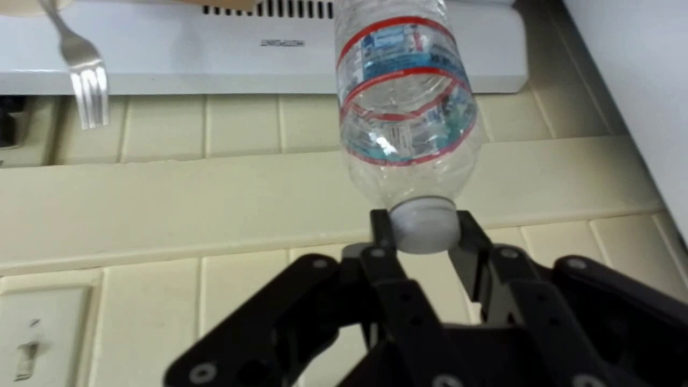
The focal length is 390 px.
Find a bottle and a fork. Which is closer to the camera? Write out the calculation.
Bottle: at (409, 130), depth ≈ 16.5 cm
Fork: at (82, 58), depth ≈ 27.0 cm
Depths: 16.5 < 27.0
Closer: bottle
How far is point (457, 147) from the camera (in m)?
0.167
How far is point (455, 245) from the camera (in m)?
0.157
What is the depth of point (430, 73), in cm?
16.8
